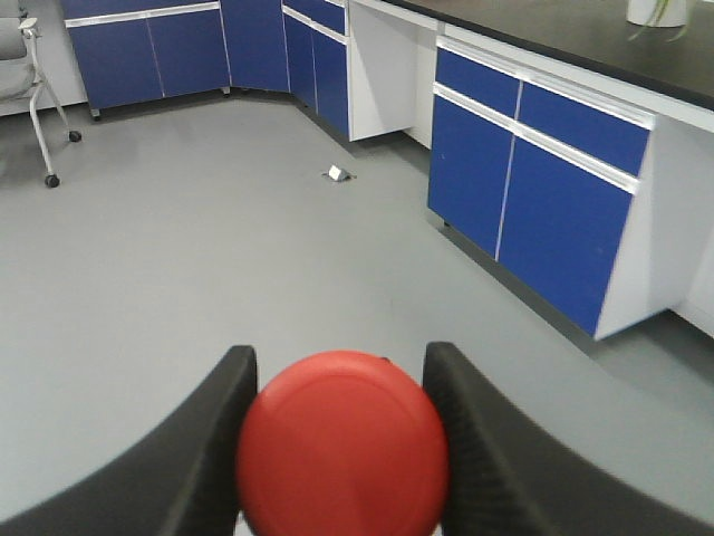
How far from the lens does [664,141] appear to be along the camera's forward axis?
1130 millimetres

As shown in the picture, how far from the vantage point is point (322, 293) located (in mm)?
1747

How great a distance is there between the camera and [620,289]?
1.363m

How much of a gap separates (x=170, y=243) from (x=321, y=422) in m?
2.043

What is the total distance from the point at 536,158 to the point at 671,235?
1.195ft

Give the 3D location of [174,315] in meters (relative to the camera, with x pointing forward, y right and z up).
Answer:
(1.693, -0.521, -0.219)

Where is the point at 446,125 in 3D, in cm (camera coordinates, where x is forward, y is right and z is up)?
(177.2, 32.8, 38.0)

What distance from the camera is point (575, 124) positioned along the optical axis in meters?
1.295

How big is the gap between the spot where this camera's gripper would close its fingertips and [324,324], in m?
1.520

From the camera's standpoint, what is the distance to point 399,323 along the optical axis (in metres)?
1.618

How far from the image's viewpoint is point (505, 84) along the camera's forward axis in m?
1.471

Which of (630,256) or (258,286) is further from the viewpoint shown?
(258,286)

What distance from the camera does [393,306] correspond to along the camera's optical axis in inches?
66.20

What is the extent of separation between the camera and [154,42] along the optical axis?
3099 mm

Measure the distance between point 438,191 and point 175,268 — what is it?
95.2cm

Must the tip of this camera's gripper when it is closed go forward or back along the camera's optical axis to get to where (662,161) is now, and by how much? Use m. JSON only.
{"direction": "forward", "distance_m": 1.040}

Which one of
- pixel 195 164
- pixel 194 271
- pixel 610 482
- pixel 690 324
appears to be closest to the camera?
pixel 610 482

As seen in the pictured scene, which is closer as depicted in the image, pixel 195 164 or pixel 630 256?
pixel 630 256

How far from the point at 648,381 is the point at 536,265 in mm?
399

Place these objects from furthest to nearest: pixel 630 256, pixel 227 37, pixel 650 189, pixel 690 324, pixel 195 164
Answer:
pixel 227 37 → pixel 195 164 → pixel 690 324 → pixel 630 256 → pixel 650 189

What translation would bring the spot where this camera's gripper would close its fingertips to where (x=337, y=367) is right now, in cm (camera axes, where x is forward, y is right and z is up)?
(-1.7, -0.2, 0.7)

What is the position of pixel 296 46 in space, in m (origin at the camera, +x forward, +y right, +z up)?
(2.856, -0.251, 1.020)

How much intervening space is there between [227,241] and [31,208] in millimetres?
881

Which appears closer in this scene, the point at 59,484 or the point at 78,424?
the point at 59,484

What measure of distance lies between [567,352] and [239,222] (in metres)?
1.262

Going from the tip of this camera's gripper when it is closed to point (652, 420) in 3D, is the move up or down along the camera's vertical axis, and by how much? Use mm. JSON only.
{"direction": "down", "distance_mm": 386}

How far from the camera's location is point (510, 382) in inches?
55.94
